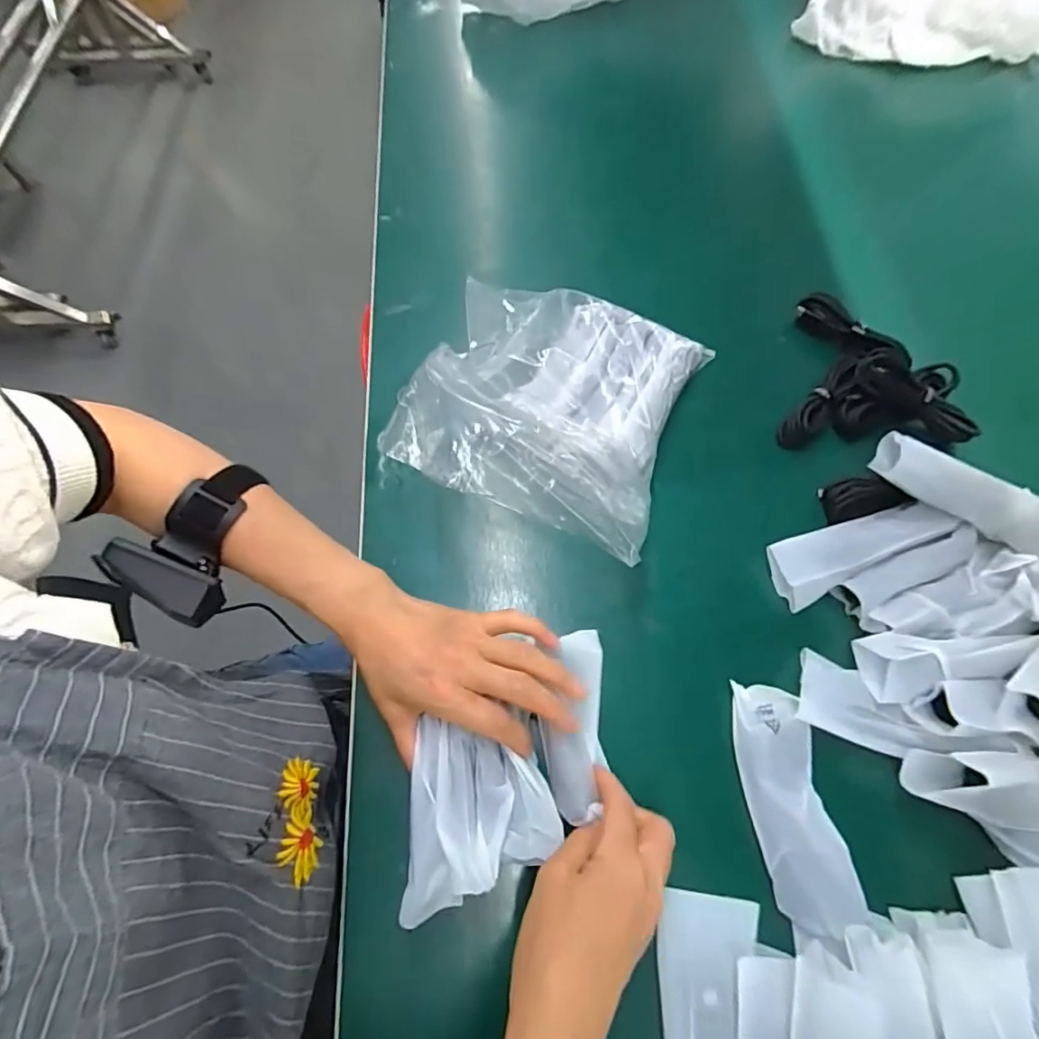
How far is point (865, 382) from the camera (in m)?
0.441
